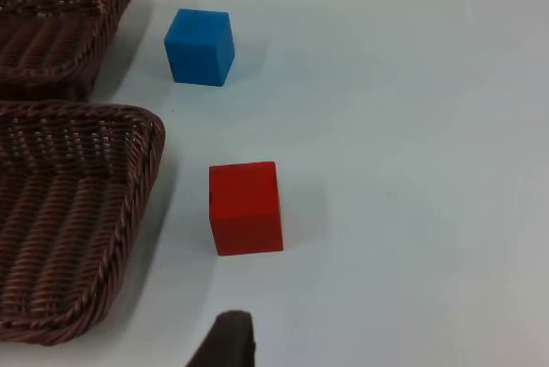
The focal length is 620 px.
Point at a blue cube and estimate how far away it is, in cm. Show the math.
Pixel: (199, 46)
Opposite edges: (196, 84), (201, 10)
Span in pixels = √((201 − 196)² + (84 − 10)²) = 74 px
Actual span ≈ 6.8 cm
Distance = focal length × actual span / span in pixels = 620 × 6.8 / 74 = 57.0 cm
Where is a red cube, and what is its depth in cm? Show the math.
Pixel: (245, 209)
Opposite edges: (240, 163), (248, 253)
Span in pixels = √((248 − 240)² + (253 − 163)²) = 90 px
Actual span ≈ 6.7 cm
Distance = focal length × actual span / span in pixels = 620 × 6.7 / 90 = 46.2 cm
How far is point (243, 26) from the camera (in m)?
0.65
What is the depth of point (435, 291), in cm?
43.8
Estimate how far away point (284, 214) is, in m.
0.49
